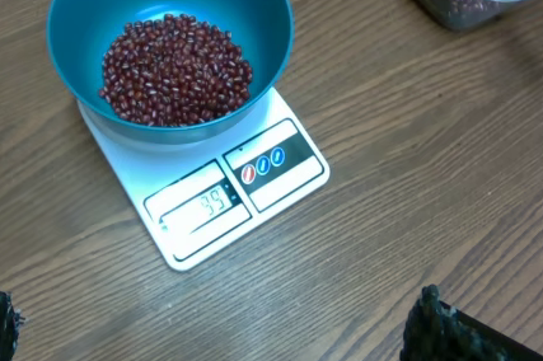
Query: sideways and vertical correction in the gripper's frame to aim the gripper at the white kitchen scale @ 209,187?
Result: 0.7 cm left and 8.5 cm down.
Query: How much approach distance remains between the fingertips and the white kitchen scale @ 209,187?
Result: 21.7 cm.
